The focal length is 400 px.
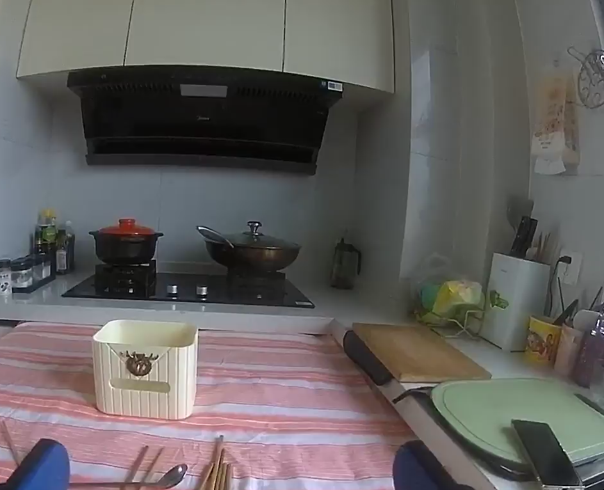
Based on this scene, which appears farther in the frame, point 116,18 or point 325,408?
point 116,18

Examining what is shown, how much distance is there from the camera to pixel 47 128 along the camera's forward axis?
4.290 feet

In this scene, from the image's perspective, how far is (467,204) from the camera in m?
1.17

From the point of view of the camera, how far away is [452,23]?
3.851 feet

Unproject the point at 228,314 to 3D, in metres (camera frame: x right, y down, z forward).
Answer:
(-0.192, 0.182, 1.011)

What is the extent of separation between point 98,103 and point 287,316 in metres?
0.99

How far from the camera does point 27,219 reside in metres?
1.19

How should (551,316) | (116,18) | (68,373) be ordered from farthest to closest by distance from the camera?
1. (116,18)
2. (551,316)
3. (68,373)

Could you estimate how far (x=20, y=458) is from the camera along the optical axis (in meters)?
0.36

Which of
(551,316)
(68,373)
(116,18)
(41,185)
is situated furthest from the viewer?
(41,185)

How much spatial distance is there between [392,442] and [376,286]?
0.82 meters

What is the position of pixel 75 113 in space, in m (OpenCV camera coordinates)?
(-0.892, -0.596, 1.382)

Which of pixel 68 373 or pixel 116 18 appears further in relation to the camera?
pixel 116 18

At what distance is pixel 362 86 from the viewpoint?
4.113ft

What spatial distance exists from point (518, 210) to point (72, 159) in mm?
1626

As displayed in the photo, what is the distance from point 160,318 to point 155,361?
1.495 feet

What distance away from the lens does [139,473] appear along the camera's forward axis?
399 mm

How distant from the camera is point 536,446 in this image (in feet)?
1.38

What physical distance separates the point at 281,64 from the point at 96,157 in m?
0.77

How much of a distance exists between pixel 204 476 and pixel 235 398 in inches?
9.04

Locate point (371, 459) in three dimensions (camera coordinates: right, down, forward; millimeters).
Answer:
(112, 302, 504)

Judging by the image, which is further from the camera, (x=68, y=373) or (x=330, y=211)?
(x=330, y=211)

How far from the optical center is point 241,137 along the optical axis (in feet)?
4.63
